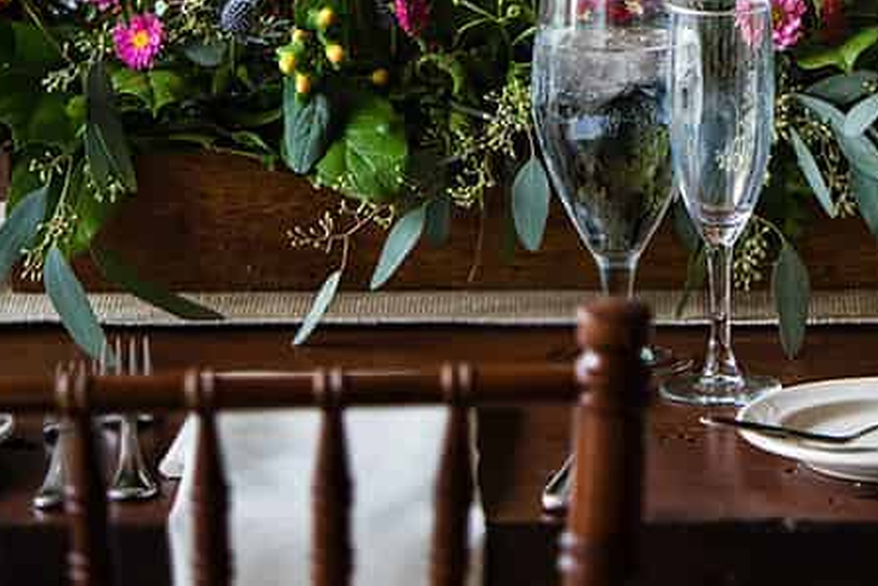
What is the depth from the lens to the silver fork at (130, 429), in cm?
274.3
